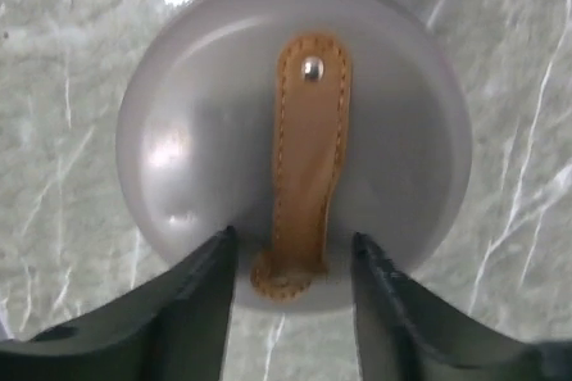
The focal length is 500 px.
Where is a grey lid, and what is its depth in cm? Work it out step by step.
Pixel: (194, 134)
Edges: (146, 51), (446, 230)
Span in pixels = sqrt((446 - 146)^2 + (230 - 51)^2) = 349 px
Real span ≈ 10.0 cm
Distance from the camera = focal length * real span / span in pixels = 500 * 10.0 / 349 = 14.3 cm
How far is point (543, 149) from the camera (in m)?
0.31
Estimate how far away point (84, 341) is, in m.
0.07
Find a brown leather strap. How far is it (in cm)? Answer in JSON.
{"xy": [313, 99], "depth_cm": 13.0}
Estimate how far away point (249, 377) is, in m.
0.37
